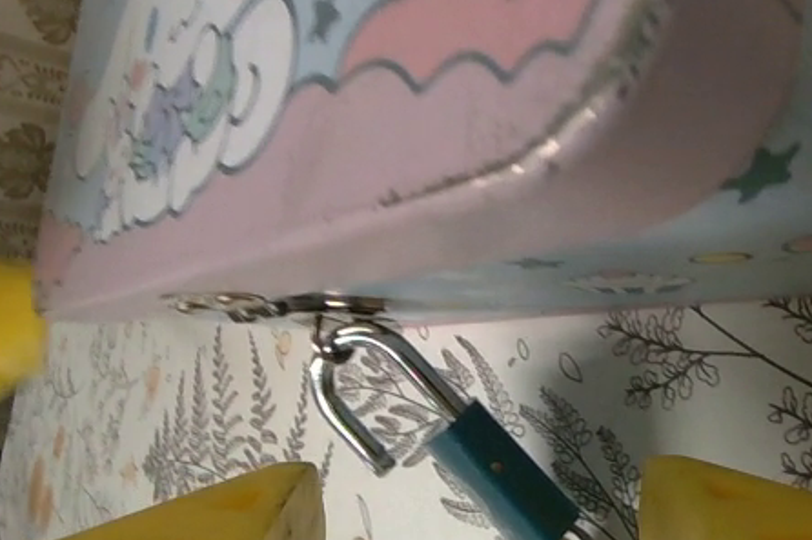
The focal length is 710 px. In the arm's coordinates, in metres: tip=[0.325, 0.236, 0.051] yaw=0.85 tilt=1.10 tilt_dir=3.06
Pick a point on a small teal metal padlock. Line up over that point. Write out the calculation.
Small teal metal padlock: pixel (501, 468)
Where the gripper would land: (655, 487)
Offset right in the picture ~ -0.011 m
Offset up in the picture ~ 0.004 m
Picture right, in the arm's axes = (cos(yaw), sin(yaw)) = (cos(0.85), sin(0.85)) = (0.660, 0.751)
Picture up, in the arm's axes = (-sin(yaw), cos(yaw)) = (-0.751, 0.660)
Move = offset right * picture right + offset up * picture up = -0.011 * (0.660, 0.751) + 0.004 * (-0.751, 0.660) = (-0.010, -0.006) m
Goal = tip + move = (0.325, 0.236) + (-0.010, -0.006) = (0.315, 0.230) m
Length of the move = sqrt((-0.010)**2 + (-0.006)**2) = 0.012 m
Lined up before moving (within 0.02 m)? 0.012 < 0.02, so yes
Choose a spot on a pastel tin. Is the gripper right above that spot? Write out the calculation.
Pastel tin: pixel (523, 22)
Where the gripper would land: (655, 487)
Offset right in the picture ~ 0.050 m, after correcting for the viewing angle (in raw pixels, the point is left of the landing spot)
Offset up in the picture ~ 0.028 m
Picture right, in the arm's axes = (cos(yaw), sin(yaw)) = (cos(0.85), sin(0.85)) = (0.660, 0.751)
Picture up, in the arm's axes = (-sin(yaw), cos(yaw)) = (-0.751, 0.660)
Move = offset right * picture right + offset up * picture up = 0.050 * (0.660, 0.751) + 0.028 * (-0.751, 0.660) = (0.012, 0.056) m
Goal = tip + move = (0.325, 0.236) + (0.012, 0.056) = (0.337, 0.292) m
Length of the move = sqrt(0.012**2 + 0.056**2) = 0.057 m
Lined up (within 0.02 m)? 0.057 >= 0.02, so no
